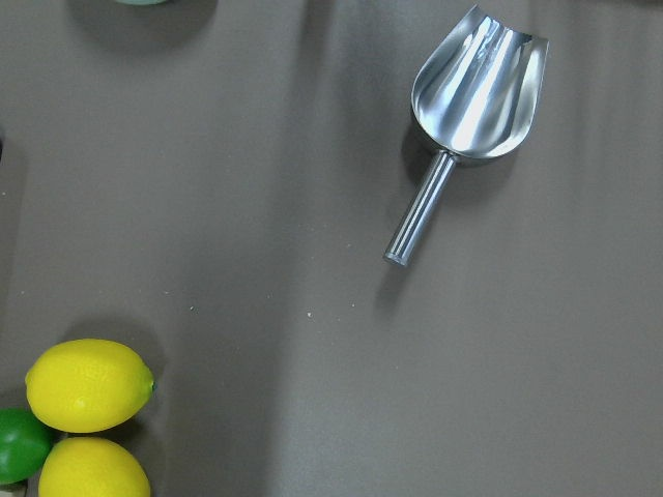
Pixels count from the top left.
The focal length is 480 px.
Q: How far does the camera sit from the spot at pixel x=559, y=363? Round it.
A: About 39 centimeters.
Q: How far does the camera sit from the spot at pixel x=151, y=377? Round it.
A: About 37 centimeters.
Q: How far does the camera sit from the spot at pixel x=523, y=379? Round it.
A: About 39 centimeters.
Q: How far does the camera sit from the spot at pixel x=516, y=353? Round it.
A: About 39 centimeters.
